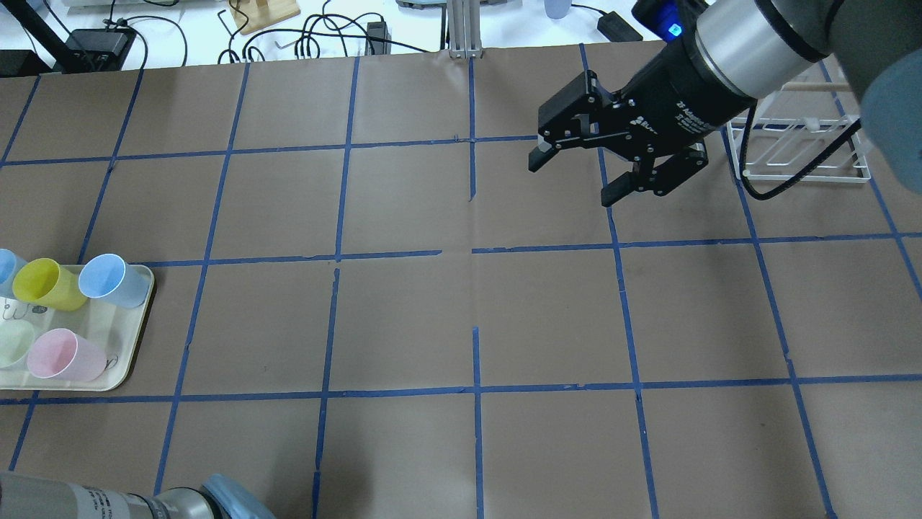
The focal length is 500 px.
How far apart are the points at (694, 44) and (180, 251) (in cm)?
89.0
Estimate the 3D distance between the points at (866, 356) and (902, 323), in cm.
9.5
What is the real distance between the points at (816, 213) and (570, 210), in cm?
42.3
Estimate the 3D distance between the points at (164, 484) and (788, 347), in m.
0.974
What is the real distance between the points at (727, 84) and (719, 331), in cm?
56.3
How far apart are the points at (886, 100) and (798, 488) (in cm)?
67.5
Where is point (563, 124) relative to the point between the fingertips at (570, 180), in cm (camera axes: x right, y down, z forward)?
-2.2, -3.4, -7.9
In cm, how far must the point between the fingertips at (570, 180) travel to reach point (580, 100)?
11.3
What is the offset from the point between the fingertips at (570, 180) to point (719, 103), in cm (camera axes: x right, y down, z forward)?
7.7, -3.3, -13.8
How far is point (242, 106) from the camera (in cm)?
104.7
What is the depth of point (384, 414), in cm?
77.6
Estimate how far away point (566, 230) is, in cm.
89.4
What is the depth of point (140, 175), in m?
0.992
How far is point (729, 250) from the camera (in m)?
0.862
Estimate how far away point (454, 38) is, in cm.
101.6
